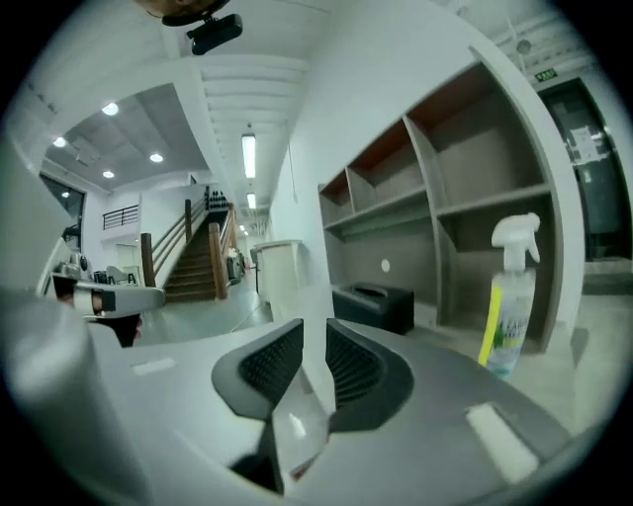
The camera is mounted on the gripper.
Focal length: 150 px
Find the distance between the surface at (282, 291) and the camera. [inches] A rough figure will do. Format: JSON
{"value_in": 50}
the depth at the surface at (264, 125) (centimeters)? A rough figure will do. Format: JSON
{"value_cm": 174}
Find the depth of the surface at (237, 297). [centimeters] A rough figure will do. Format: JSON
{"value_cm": 211}
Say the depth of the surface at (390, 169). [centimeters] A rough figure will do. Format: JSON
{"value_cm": 50}
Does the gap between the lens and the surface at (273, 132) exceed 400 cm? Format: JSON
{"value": false}
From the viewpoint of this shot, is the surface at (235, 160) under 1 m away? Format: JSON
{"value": false}
